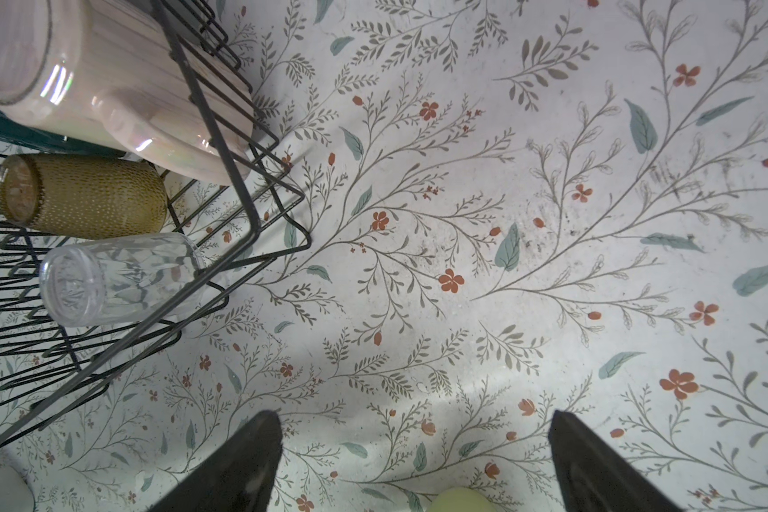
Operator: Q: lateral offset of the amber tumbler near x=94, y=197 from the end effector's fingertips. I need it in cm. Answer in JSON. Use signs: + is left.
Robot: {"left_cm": 26.0}
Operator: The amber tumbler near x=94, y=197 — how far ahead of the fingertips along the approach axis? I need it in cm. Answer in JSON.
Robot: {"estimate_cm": 17.0}
